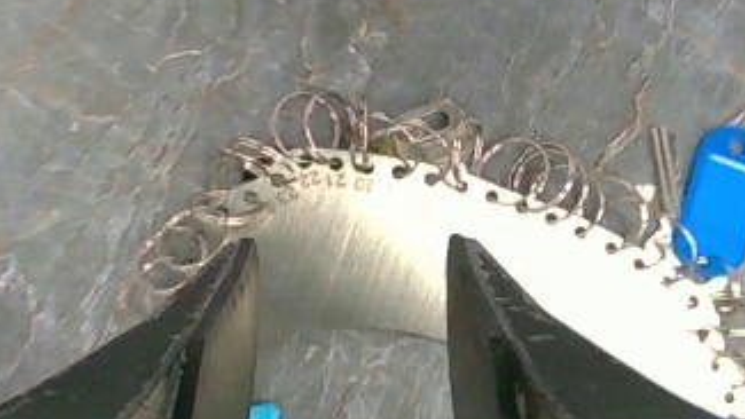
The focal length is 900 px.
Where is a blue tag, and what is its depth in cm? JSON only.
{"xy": [723, 191], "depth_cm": 27.5}
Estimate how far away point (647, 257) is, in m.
0.271
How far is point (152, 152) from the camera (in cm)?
27.8
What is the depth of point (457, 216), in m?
0.272
